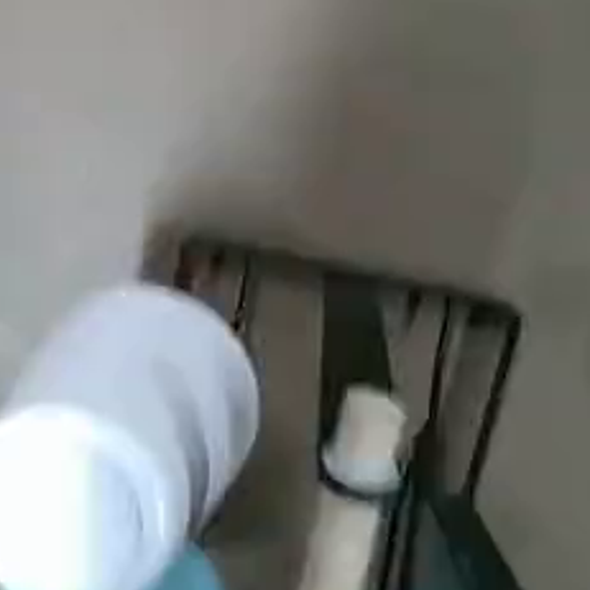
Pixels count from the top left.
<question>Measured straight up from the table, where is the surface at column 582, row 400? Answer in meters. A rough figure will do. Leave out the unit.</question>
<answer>0.00</answer>
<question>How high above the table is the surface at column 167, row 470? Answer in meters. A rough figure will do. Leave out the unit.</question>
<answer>0.15</answer>
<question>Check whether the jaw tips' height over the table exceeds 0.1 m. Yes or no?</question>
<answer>yes</answer>
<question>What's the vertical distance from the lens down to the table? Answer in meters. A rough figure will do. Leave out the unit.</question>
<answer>0.39</answer>
